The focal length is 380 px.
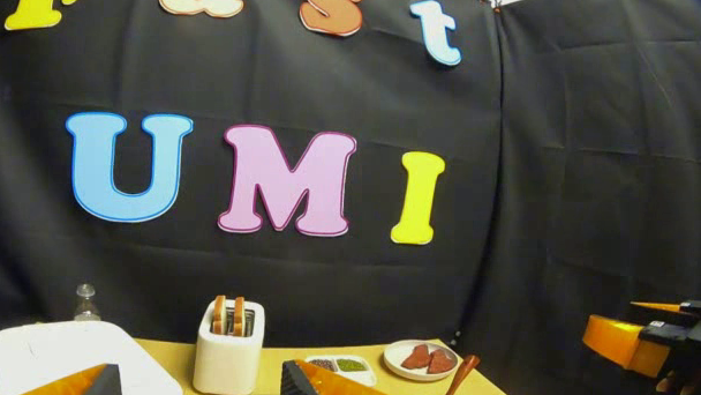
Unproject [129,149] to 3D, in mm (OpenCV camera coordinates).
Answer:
(-528, -139, 772)

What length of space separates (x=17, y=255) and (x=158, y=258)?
1.245 ft

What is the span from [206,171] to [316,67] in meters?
0.44

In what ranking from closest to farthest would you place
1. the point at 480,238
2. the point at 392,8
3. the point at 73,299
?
the point at 73,299 → the point at 392,8 → the point at 480,238

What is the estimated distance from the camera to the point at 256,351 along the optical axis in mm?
616

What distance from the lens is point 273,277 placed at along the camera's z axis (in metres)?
0.91

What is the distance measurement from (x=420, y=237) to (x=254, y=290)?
1.647 feet

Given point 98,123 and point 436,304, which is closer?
point 98,123

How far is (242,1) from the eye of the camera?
868mm

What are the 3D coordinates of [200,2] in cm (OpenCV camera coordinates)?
(-35.1, -60.9, 81.5)

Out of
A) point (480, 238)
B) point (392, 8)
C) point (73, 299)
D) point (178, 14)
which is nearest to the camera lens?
point (73, 299)

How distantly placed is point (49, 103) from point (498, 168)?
4.406 ft

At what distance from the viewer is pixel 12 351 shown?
0.31 meters

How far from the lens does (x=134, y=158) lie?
2.549 ft

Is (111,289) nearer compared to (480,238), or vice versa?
(111,289)

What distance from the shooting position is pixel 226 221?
866 millimetres

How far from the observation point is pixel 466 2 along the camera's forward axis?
3.721 ft

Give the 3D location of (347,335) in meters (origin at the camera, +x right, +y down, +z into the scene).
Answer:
(0.019, 0.433, 0.987)

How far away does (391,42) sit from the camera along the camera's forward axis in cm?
103.1

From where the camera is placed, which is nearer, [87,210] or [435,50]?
[87,210]

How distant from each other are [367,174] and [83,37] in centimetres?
88.0

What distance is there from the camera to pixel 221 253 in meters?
0.86

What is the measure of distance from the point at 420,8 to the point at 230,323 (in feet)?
3.66
